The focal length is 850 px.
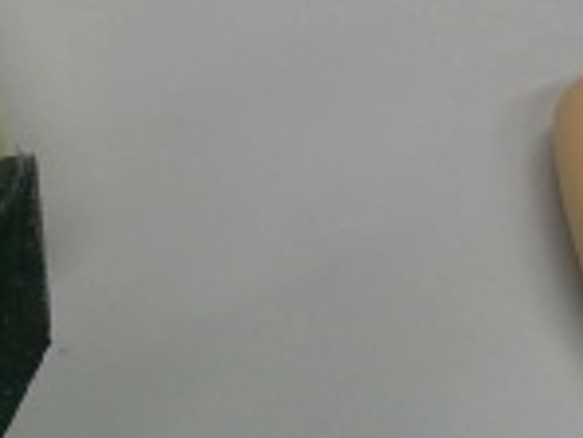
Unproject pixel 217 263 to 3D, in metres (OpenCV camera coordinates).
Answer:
(-0.018, 0.011, 0.208)

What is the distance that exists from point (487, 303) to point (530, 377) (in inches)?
0.79

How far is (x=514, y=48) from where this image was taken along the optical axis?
0.260 m

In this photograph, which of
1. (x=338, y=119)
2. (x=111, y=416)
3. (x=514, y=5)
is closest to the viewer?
(x=111, y=416)

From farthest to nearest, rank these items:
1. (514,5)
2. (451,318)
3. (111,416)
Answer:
(514,5) → (451,318) → (111,416)

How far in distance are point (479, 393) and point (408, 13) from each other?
0.124 m

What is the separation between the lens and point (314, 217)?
0.218 m

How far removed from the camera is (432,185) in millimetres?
227

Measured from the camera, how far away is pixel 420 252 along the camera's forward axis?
0.708ft

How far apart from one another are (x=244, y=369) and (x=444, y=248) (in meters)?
0.060

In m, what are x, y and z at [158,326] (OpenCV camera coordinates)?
(-0.031, 0.024, 0.197)

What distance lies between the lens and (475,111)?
0.800 feet

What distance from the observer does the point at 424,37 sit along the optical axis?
0.259 metres

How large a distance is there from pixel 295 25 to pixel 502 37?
0.065 m

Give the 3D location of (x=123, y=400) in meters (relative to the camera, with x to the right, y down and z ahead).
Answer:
(-0.037, 0.039, 0.187)

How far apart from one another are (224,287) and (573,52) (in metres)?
0.136

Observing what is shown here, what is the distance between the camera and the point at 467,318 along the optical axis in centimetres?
20.6

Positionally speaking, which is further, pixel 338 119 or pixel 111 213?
pixel 338 119

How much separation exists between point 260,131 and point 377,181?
3.5cm

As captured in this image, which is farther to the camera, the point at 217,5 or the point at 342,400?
the point at 217,5

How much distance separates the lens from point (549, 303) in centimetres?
21.1

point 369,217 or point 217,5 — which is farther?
point 217,5

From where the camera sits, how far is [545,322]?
8.20 inches
